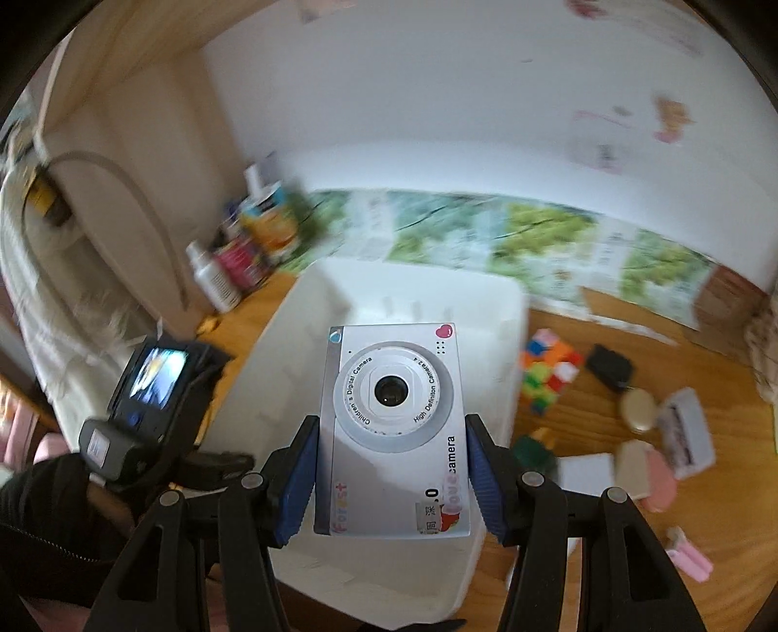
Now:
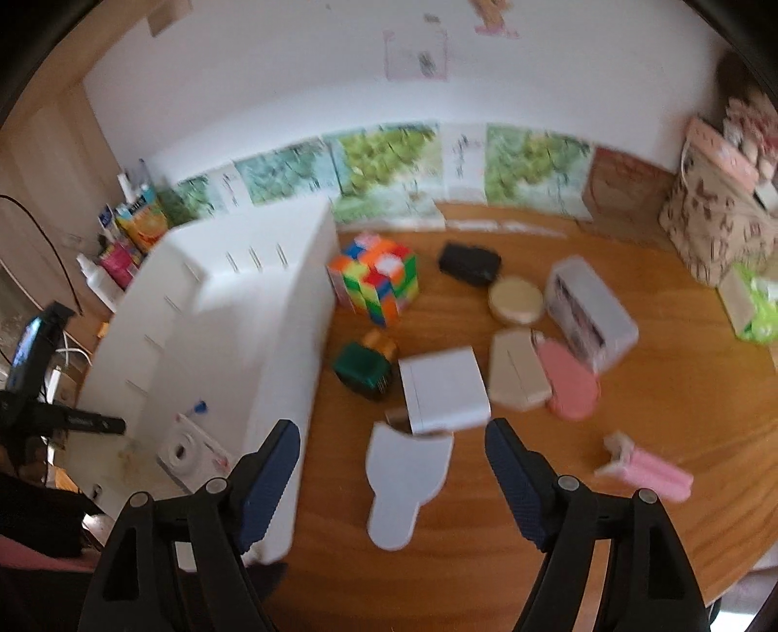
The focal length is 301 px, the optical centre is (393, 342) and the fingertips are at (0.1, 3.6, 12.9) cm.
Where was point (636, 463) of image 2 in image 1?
[682, 549]
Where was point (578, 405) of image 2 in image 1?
[661, 503]
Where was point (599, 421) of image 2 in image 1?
[669, 516]
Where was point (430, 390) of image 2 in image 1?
[579, 485]
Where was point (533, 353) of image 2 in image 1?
[645, 461]
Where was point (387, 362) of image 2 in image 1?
[553, 458]
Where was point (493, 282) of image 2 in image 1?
[625, 391]
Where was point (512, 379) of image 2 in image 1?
[629, 481]
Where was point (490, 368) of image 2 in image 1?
[617, 470]
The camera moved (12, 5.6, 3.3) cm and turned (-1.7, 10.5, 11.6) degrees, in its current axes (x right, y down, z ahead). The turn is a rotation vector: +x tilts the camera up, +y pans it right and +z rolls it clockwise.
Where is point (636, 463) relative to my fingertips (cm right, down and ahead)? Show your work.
In image 1: (682, 549)
Lens distortion: too large to triangulate
Estimated depth ≈ 16.0 cm
Right of the camera ≈ 18.6 cm
Down from the camera ≈ 9.2 cm
Offset = (right, down, depth) - fingertips = (18.6, 9.2, 16.0) - (0.1, 3.6, 12.9) = (18.5, 5.6, 3.1) cm
Would closing now pinch that exact spot? no
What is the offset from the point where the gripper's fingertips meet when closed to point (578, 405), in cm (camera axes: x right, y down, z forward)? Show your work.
In image 1: (661, 503)
Lens distortion: too large to triangulate
Estimated depth ≈ 20.1 cm
Right of the camera ≈ 14.6 cm
Down from the camera ≈ 4.9 cm
Offset = (right, down, depth) - fingertips = (14.6, 4.9, 20.1) - (0.1, 3.6, 12.9) = (14.5, 1.3, 7.2) cm
Would closing now pinch that exact spot? no
